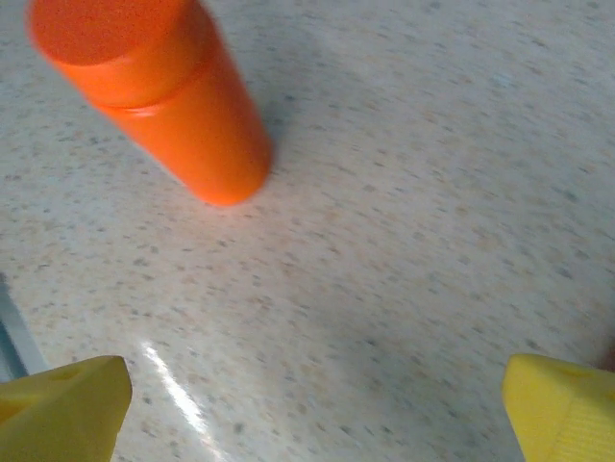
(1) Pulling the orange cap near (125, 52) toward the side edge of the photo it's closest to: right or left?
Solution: left
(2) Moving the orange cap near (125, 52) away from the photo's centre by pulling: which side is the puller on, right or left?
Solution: left
